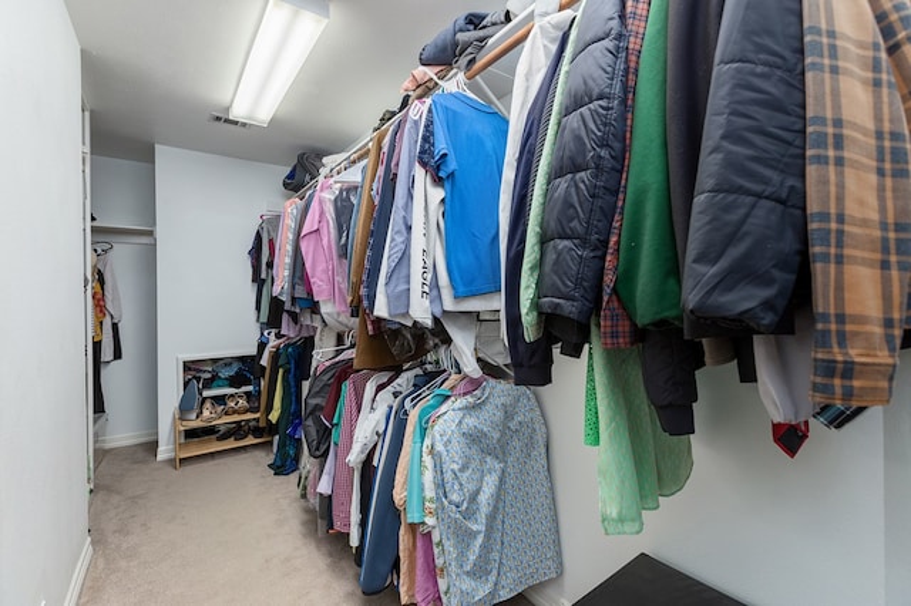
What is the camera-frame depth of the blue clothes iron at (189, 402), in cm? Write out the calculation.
Edges: (194, 378), (185, 420)
Physical size across the line of sight: about 32.2 cm
Size in pixels = sqrt((194 - 185)^2 + (420 - 378)^2) = 43 px
Focal length: about 410 px
Distance = focal length * physical size / size in pixels = 410 * 32.2 / 43 = 307.0 cm
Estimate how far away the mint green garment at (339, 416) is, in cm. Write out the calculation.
Edges: (345, 381), (333, 444)
Physical size across the line of sight: about 29.9 cm
Size in pixels = sqrt((345 - 333)^2 + (444 - 381)^2) = 64 px
Distance = focal length * physical size / size in pixels = 410 * 29.9 / 64 = 191.5 cm
